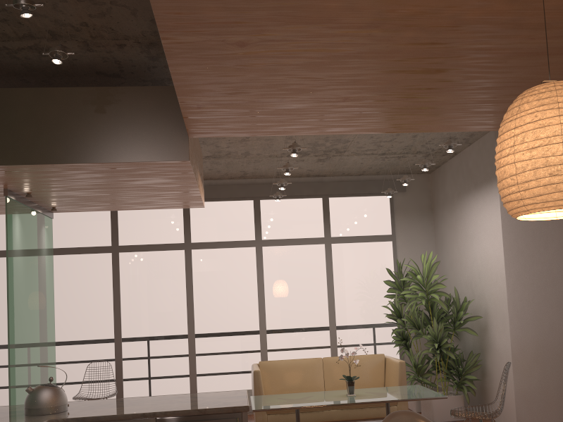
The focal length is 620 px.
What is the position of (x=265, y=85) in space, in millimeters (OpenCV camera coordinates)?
(-89, -732, 3725)

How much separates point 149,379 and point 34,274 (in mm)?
3268

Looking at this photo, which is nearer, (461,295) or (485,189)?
(485,189)

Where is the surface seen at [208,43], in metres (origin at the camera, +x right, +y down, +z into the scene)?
(-0.35, -0.81, 3.12)

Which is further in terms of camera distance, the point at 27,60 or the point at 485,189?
the point at 485,189

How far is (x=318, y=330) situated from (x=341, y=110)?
17.3 feet

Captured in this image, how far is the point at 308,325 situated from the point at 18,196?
15.2 ft

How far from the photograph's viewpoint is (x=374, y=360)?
7717 millimetres

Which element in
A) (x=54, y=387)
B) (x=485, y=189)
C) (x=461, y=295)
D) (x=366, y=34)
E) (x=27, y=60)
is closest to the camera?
(x=366, y=34)

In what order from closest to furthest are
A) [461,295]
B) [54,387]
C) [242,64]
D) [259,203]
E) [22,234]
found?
[242,64], [54,387], [22,234], [461,295], [259,203]

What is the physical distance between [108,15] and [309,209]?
5.46m

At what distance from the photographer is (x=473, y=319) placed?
289 inches

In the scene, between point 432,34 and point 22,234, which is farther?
point 22,234

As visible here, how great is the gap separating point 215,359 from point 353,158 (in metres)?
3.42

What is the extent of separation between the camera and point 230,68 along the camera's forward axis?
11.3 feet

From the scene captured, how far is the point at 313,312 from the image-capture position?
898 centimetres

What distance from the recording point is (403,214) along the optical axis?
9.31 metres

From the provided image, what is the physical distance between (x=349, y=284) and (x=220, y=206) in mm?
2210

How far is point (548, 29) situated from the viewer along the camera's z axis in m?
3.12

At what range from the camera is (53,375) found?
6.33 m

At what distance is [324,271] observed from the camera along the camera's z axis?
908cm

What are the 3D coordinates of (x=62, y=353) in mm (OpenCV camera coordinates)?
(-3053, 1984, 8648)

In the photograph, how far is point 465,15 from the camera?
2.94 metres
